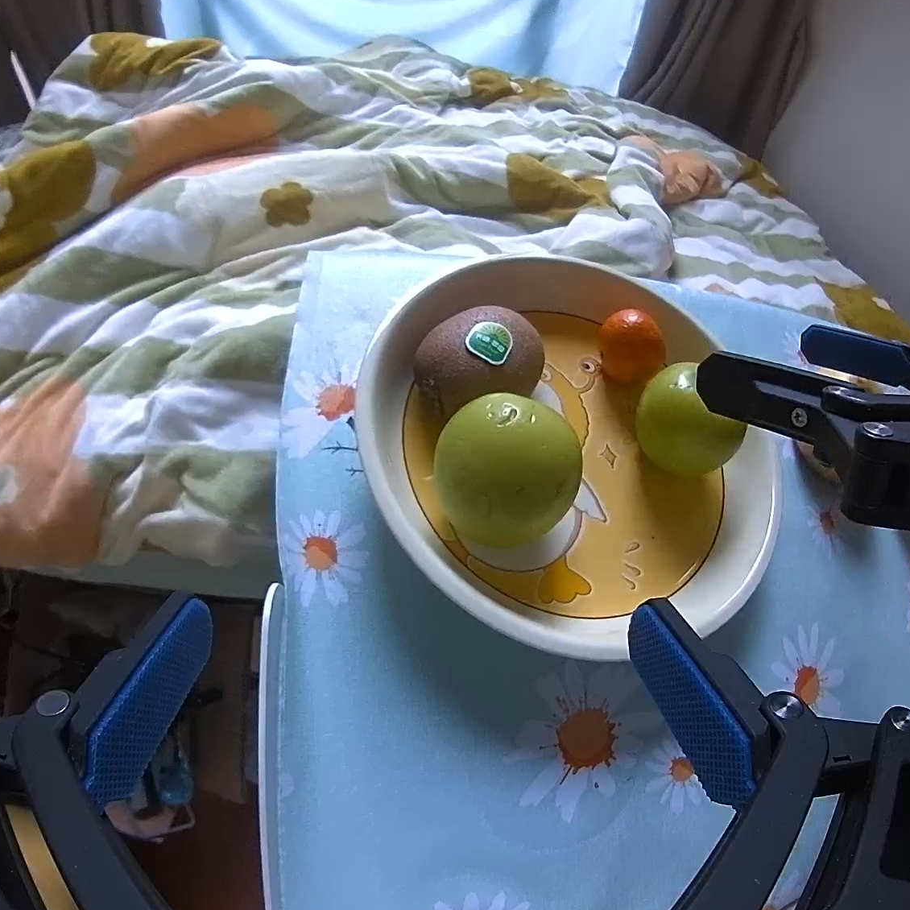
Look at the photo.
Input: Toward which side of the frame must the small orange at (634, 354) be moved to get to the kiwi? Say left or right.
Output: left
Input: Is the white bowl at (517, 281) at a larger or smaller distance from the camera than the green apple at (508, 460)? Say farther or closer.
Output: farther
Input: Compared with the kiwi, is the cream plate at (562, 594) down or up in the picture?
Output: down
